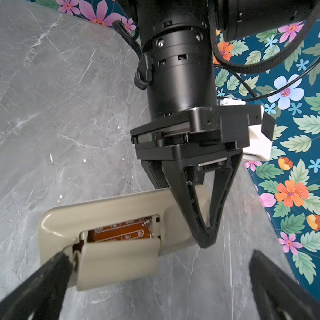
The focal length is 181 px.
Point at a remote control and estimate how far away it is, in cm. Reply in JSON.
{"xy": [111, 208], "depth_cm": 12.3}
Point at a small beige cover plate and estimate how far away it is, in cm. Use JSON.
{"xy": [120, 263], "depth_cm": 12.2}
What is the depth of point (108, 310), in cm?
26.1
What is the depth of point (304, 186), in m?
0.496
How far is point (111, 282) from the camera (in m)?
0.122
